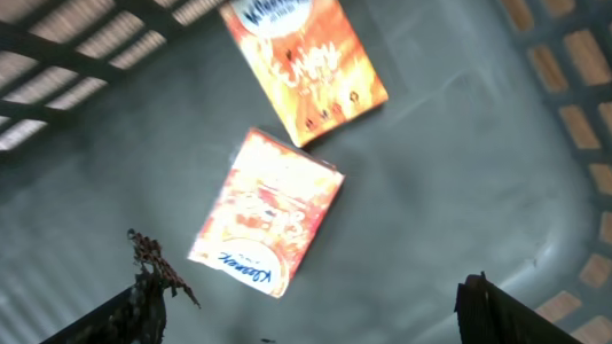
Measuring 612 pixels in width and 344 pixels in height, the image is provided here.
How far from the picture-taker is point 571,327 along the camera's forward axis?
187 millimetres

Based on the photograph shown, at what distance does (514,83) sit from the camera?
0.199 m

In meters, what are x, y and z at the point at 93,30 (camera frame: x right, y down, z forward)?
(-0.081, -0.054, 0.142)

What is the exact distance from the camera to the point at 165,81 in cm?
20.2

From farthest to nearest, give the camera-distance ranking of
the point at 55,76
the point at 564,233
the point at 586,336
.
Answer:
the point at 564,233 → the point at 586,336 → the point at 55,76

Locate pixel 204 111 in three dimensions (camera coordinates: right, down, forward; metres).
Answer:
(-0.056, -0.033, 0.205)

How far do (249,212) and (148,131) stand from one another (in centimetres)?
7.6

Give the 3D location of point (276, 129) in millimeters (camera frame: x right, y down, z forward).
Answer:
(-16, -24, 207)

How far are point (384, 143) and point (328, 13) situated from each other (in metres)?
0.078

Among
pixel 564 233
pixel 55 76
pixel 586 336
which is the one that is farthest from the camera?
pixel 564 233

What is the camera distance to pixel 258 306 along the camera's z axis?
22.4 cm

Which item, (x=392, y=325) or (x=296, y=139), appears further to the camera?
(x=392, y=325)

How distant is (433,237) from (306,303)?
0.085 metres

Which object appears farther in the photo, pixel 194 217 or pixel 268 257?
pixel 194 217

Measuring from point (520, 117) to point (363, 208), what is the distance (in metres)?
0.102

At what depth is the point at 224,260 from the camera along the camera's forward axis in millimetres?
187

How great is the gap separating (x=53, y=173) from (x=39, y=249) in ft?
0.151

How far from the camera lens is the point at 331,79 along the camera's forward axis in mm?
175

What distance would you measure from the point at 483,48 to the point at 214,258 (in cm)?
18.0

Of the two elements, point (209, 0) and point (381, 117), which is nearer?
point (209, 0)

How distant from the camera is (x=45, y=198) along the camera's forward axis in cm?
21.2

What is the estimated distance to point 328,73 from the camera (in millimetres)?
174

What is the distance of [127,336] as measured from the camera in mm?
78
